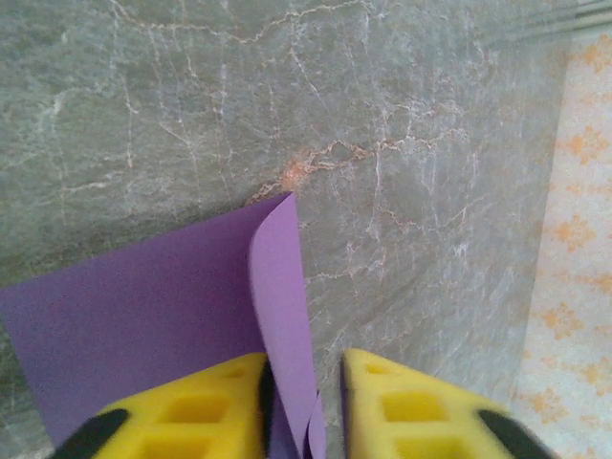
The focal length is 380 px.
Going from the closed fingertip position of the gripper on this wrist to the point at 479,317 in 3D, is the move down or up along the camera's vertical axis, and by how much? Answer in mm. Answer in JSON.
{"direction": "down", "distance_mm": 51}

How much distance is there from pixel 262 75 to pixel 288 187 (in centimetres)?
4.1

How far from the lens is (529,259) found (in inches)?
20.38

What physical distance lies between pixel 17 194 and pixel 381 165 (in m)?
0.154

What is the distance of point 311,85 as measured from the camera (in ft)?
0.480

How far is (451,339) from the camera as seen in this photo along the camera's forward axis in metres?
0.312

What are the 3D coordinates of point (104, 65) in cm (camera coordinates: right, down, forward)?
(-4.8, -4.0, 9.1)

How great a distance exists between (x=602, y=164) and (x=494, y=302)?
0.357 metres

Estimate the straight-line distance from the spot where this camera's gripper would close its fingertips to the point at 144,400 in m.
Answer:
0.039

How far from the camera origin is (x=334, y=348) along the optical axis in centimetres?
18.1

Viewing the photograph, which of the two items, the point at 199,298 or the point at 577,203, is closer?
the point at 199,298

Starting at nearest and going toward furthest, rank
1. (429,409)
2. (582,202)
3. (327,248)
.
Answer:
(429,409)
(327,248)
(582,202)

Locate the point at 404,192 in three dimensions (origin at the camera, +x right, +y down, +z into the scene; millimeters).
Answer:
(59, -22, 215)

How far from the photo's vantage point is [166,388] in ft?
0.238

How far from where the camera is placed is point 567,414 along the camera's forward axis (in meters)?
0.590

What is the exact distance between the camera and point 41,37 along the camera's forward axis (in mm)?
81

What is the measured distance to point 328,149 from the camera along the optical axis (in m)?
0.159

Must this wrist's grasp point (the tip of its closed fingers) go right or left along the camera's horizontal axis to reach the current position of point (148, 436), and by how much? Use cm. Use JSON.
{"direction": "left", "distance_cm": 2.5}

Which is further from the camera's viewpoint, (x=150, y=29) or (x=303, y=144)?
(x=303, y=144)

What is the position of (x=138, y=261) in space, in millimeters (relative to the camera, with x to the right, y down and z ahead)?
(-41, 8, 95)

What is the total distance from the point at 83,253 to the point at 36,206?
15mm

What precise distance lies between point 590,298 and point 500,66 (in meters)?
0.455

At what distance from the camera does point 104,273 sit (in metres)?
0.090

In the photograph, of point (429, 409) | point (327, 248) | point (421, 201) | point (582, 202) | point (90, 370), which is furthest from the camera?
point (582, 202)

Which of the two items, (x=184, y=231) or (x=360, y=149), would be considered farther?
(x=360, y=149)

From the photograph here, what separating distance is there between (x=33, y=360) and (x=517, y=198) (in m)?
0.458

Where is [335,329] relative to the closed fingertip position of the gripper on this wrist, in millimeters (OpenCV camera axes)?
(15, 13, 87)
